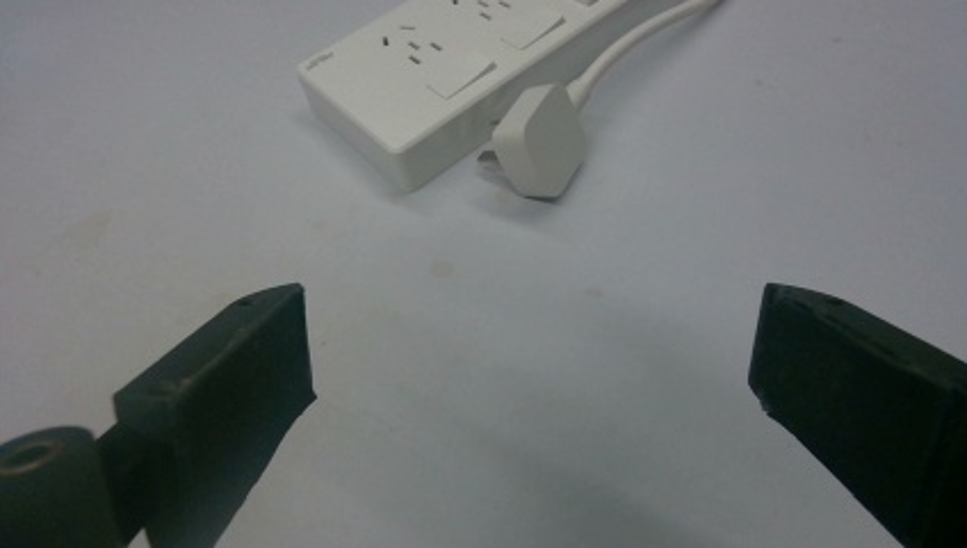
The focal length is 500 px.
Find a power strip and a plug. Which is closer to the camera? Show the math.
Power strip: at (413, 85), depth ≈ 21.7 cm
Plug: at (539, 133), depth ≈ 18.6 cm
Compare the depths: 18.6 < 21.7
Closer to the camera: plug
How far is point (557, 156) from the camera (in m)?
0.195
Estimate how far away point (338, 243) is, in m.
0.207
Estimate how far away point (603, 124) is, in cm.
22.7
